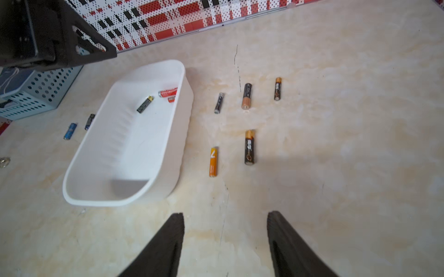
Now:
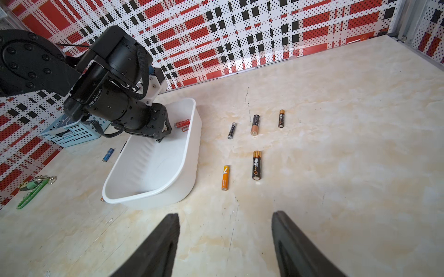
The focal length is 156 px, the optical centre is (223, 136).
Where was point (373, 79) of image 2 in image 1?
[386, 39]
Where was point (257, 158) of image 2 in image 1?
[250, 139]
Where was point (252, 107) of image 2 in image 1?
[242, 73]
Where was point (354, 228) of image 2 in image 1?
[354, 220]
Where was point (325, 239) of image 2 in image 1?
[323, 232]
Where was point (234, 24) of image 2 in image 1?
out of view
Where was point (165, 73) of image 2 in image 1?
[131, 22]
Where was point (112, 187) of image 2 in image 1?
[75, 179]
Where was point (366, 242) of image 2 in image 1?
[366, 235]
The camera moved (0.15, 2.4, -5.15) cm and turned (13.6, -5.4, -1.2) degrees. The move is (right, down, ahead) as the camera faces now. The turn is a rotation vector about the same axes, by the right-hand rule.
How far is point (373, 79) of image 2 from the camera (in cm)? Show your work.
Same point in image 1: (386, 39)
Lens distortion: small, but non-square pixels can throw off triangulation
Estimated depth ≈ 32.5 cm
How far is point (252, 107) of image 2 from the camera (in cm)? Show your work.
Same point in image 1: (242, 73)
Lens distortion: small
With the camera's turn undone = (242, 73) rotated by (-13.6, 5.4, 1.2) degrees = (256, 113)
Parallax in y = 113 − 107 = 6 px, too small to triangulate
Estimated depth ≈ 39.2 cm
